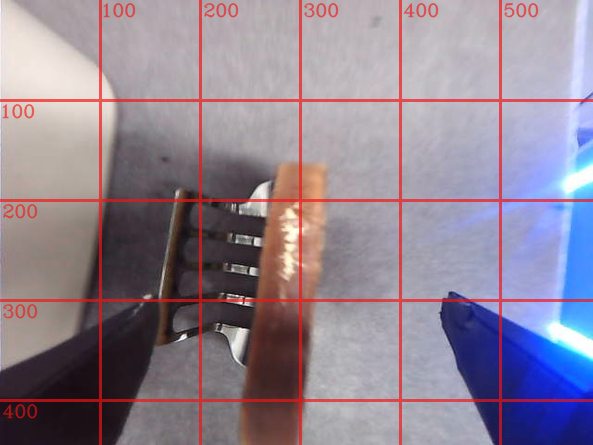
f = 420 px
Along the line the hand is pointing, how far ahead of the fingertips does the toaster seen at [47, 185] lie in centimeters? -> 9.0 centimetres
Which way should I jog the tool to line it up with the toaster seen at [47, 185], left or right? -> left
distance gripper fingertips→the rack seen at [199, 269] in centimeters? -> 15.9 centimetres
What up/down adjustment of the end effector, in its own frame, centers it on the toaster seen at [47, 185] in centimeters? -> 1.5 centimetres up
